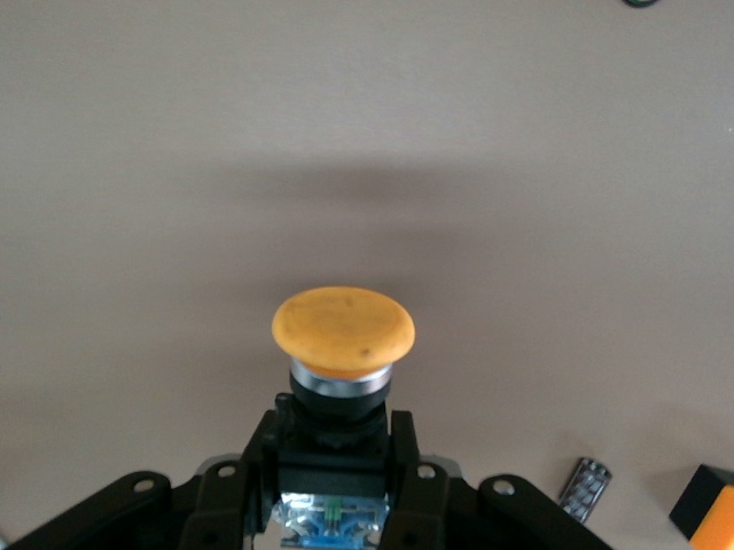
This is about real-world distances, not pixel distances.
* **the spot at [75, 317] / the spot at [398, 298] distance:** 298 mm
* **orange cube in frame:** 1
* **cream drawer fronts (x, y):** no cream drawer fronts in this image
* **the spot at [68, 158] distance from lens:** 364 mm
